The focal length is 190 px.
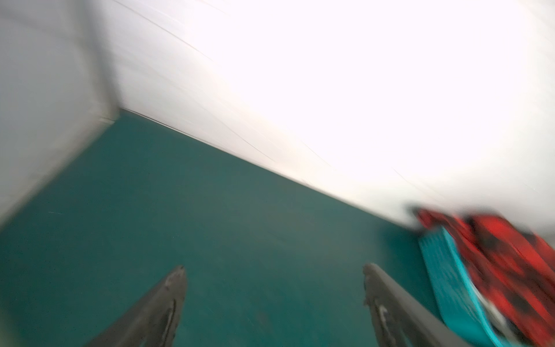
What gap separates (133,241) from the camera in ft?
1.060

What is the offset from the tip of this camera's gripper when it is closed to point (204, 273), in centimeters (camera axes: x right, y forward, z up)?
(-12.2, 24.3, -11.6)

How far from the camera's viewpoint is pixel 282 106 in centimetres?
37.7

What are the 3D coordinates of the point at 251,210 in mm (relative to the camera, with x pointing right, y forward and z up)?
(-53, 436, -84)

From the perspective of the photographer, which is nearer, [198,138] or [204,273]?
[204,273]

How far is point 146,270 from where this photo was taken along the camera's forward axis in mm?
309

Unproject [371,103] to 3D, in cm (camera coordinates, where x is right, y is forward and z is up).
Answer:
(17.3, 35.1, 11.3)

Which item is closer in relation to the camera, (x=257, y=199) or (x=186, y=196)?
(x=186, y=196)

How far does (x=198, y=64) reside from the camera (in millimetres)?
339

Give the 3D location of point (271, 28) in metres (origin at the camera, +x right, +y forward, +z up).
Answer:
(-0.005, 0.285, 0.195)

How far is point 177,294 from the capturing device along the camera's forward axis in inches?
3.40

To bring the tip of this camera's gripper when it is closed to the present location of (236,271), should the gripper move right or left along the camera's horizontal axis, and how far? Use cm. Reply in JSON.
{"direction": "left", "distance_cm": 7.2}

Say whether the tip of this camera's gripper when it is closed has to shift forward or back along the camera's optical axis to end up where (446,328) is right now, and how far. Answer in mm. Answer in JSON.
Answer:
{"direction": "back", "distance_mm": 32}

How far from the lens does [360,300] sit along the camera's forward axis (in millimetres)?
420

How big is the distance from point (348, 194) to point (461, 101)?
0.305m

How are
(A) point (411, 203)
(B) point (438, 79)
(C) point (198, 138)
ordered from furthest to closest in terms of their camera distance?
1. (A) point (411, 203)
2. (C) point (198, 138)
3. (B) point (438, 79)

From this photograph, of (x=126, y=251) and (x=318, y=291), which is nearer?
(x=126, y=251)

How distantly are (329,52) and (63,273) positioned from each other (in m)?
0.490

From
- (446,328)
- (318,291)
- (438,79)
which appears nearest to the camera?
(446,328)

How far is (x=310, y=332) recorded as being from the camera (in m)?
0.350

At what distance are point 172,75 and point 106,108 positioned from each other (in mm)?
189

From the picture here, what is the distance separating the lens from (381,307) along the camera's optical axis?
3.21 inches

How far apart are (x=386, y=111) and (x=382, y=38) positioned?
12.1 centimetres

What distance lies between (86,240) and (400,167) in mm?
620

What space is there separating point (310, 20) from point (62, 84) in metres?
0.427

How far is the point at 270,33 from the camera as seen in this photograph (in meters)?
0.290

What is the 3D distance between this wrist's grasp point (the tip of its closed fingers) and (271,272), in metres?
0.317
